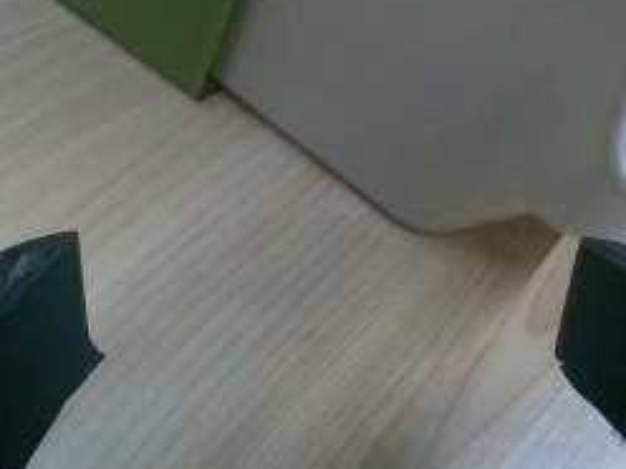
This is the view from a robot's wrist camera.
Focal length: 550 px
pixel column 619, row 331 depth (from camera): 76 mm
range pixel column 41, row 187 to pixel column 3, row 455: 123 mm
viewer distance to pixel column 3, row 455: 66 mm
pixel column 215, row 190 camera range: 176 mm
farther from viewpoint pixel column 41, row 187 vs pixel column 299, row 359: pixel column 41, row 187
